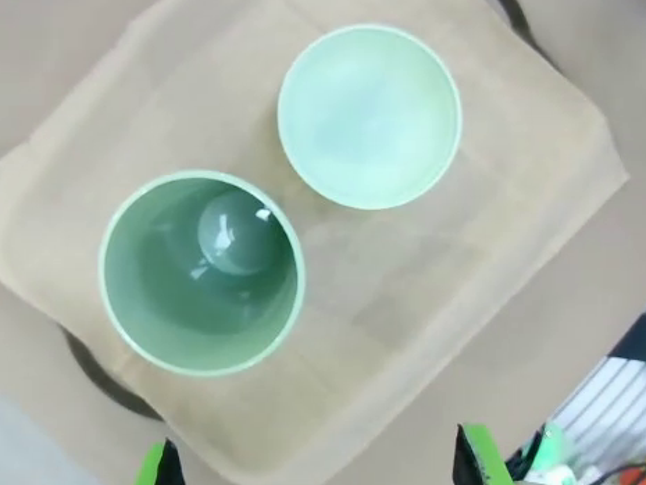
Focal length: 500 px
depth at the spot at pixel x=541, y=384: 39.6 cm
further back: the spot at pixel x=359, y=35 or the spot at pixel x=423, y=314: The spot at pixel x=423, y=314
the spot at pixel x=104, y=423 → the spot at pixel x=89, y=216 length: 17.5 cm
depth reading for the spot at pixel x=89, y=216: 34.6 cm
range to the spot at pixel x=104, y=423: 37.7 cm
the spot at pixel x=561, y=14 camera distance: 35.4 cm
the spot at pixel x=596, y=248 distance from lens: 38.2 cm
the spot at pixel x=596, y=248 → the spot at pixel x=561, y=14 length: 19.4 cm
